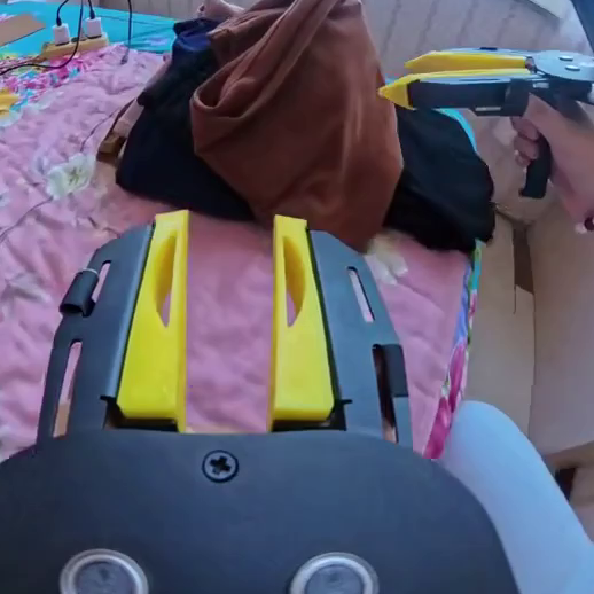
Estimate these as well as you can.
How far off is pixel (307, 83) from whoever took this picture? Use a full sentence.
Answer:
The distance from the camera to pixel (307, 83) is 0.29 meters.
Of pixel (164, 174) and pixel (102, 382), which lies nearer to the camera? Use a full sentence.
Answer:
Looking at pixel (164, 174) and pixel (102, 382), what sits nearer the lens is pixel (102, 382).
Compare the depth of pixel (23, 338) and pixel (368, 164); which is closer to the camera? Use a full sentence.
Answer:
Looking at pixel (23, 338) and pixel (368, 164), what sits nearer the lens is pixel (23, 338).
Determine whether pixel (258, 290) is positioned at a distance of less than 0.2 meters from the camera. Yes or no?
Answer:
no
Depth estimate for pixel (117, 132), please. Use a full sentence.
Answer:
The distance between the lens and pixel (117, 132) is 0.33 meters.
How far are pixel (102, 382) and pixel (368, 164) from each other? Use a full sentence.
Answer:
As the crow flies, pixel (102, 382) to pixel (368, 164) is 0.35 meters.
